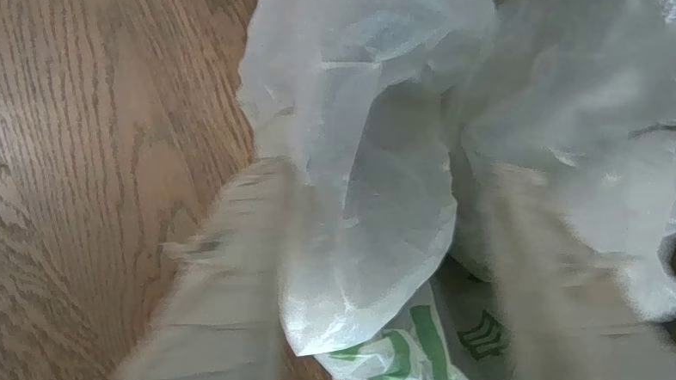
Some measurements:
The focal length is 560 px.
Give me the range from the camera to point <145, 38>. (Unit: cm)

41 centimeters

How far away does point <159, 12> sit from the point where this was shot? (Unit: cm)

40 centimeters

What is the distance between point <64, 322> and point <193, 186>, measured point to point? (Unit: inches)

7 inches

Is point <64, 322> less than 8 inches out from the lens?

no

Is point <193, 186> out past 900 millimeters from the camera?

no

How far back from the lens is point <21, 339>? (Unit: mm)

481 millimeters

